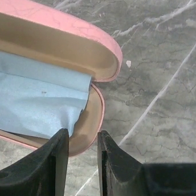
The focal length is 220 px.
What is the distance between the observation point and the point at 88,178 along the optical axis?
0.19 metres

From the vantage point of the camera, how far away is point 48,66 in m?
0.16

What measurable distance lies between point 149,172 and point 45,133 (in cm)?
13.0

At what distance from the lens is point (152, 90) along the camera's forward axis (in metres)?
0.18

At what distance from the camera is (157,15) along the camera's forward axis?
172mm

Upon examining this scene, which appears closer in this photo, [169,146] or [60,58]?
[60,58]

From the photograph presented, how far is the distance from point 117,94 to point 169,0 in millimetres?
80

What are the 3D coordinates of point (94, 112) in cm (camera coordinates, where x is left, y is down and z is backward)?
(0.3, 1.1, -16.5)

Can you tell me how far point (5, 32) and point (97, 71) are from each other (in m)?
0.07

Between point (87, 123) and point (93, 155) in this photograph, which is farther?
point (93, 155)

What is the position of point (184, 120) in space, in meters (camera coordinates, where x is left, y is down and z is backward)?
(-0.068, 0.018, -0.177)

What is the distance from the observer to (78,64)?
158 millimetres

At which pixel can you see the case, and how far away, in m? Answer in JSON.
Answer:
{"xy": [19, 29], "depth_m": 0.139}

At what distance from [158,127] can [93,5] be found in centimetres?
10.8

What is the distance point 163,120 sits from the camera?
0.585ft

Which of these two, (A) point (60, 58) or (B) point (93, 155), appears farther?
(B) point (93, 155)

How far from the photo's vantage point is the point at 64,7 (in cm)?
17.6

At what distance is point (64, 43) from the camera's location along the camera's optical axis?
5.52 inches
